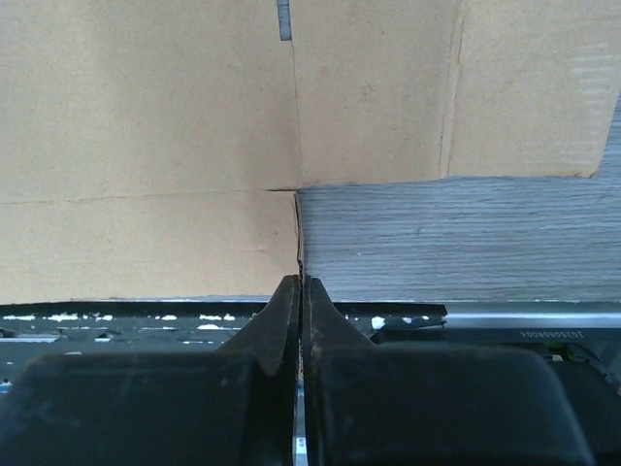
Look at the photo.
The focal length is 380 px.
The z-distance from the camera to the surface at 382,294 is 20.4 centimetres.
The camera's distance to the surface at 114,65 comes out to 15.1 centimetres.
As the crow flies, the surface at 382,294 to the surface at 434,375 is 17.5 centimetres.
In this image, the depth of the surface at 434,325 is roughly 21.4 centimetres.
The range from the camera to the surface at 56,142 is 16.7 centimetres.
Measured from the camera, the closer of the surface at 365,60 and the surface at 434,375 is the surface at 434,375.
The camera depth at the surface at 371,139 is 16.3 centimetres.
